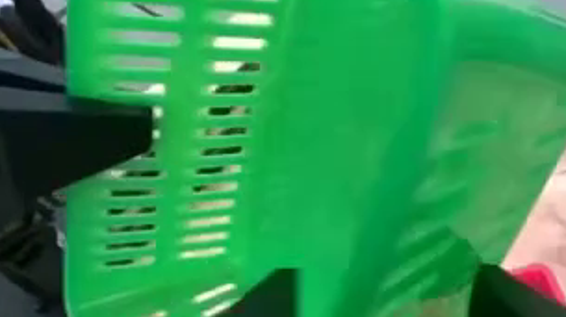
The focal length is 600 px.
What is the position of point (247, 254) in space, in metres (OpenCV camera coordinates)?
(-0.012, 0.033, 0.205)

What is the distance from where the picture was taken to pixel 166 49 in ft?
0.54

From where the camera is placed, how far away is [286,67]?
0.18 m

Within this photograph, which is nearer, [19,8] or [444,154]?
[444,154]

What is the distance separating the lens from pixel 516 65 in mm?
76

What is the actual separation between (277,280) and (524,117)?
4.6 centimetres

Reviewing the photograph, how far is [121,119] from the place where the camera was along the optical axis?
161 millimetres

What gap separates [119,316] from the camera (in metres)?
0.19

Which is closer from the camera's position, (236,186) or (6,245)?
(236,186)

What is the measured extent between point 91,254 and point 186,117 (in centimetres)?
5.2

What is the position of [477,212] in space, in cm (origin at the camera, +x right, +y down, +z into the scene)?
(3.1, 0.9, 9.2)

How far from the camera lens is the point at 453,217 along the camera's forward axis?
8.6 cm

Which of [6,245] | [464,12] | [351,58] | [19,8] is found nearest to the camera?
[464,12]

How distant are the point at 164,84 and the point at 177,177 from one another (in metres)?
0.03

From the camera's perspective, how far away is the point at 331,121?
0.555 ft

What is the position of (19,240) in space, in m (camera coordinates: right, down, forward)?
(-0.211, 0.067, 0.495)

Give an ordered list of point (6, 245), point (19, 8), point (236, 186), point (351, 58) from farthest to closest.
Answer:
point (19, 8) > point (6, 245) > point (236, 186) > point (351, 58)

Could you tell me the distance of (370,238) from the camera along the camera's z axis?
0.08m

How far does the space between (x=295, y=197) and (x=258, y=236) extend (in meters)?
0.02

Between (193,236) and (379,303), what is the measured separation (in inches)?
4.81

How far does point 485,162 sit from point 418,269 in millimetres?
19

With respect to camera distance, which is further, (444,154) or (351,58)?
(351,58)

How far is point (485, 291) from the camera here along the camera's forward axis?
9.0cm
